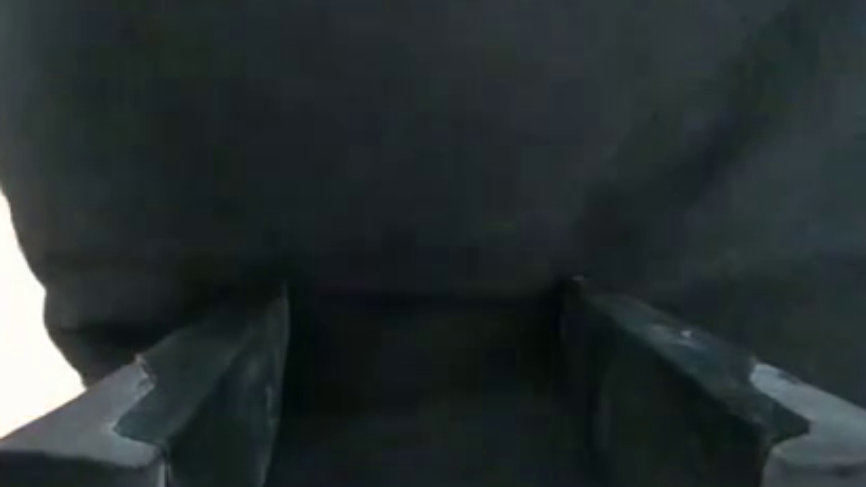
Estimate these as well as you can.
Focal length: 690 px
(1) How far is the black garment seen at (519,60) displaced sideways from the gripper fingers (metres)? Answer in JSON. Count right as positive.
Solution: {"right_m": 0.012}
